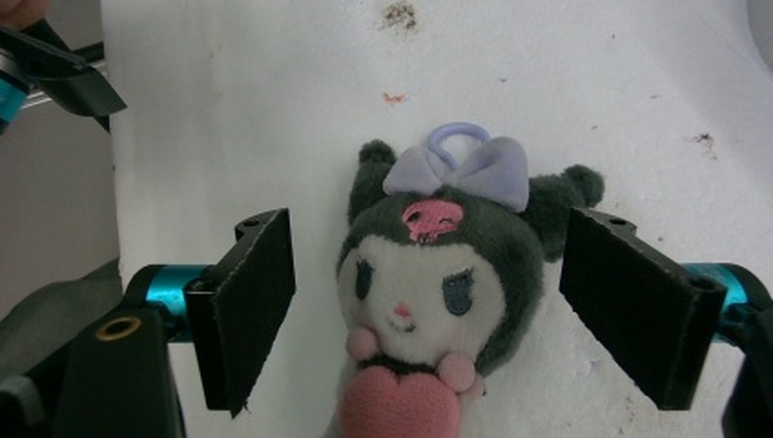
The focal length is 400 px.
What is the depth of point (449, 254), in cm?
10.5
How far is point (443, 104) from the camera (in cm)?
19.0
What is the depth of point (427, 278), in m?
0.104
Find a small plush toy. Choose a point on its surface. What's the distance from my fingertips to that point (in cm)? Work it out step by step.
Where the fingertips would meet: at (417, 241), depth ≈ 11.2 cm
Small plush toy: at (458, 232), depth ≈ 10.8 cm
Ahead = object depth − fingertip depth = 10.8 − 11.2 = -0.4 cm
Right of the fingertips ≈ 1.1 cm
Down from the fingertips ≈ -0.3 cm
Distance = √(ahead² + right² + down²) = √((-0.4)² + 1.1² + (-0.3)²) = 1.2 cm
